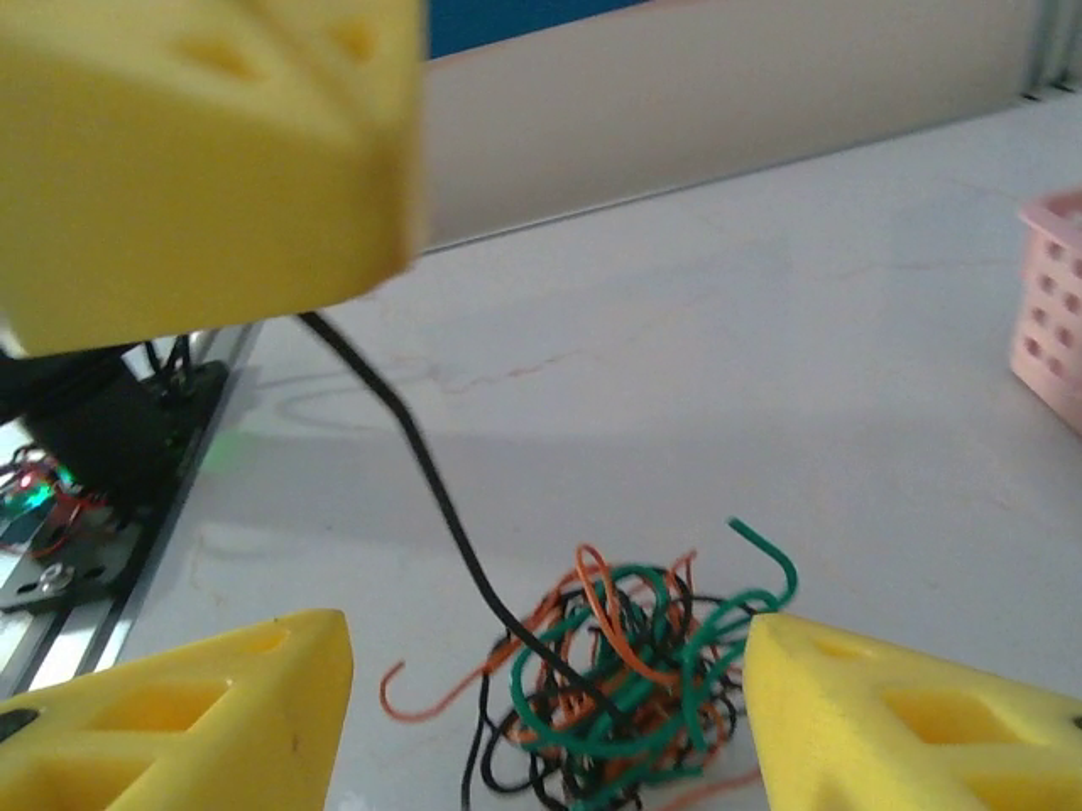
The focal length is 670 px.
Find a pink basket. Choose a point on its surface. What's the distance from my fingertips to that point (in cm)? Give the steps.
Where the fingertips would meet: pixel (547, 642), depth ≈ 9.4 cm
Pink basket: pixel (1045, 355), depth ≈ 27.5 cm
Ahead = object depth - fingertip depth = 27.5 - 9.4 = 18.1 cm
Right of the fingertips ≈ 21.1 cm
Down from the fingertips ≈ -5.4 cm
Total distance = √(ahead² + right² + down²) = √(18.1² + 21.1² + (-5.4)²) = 28.3 cm
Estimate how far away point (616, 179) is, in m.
0.639
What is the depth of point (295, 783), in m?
0.076
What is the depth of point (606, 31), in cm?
55.9
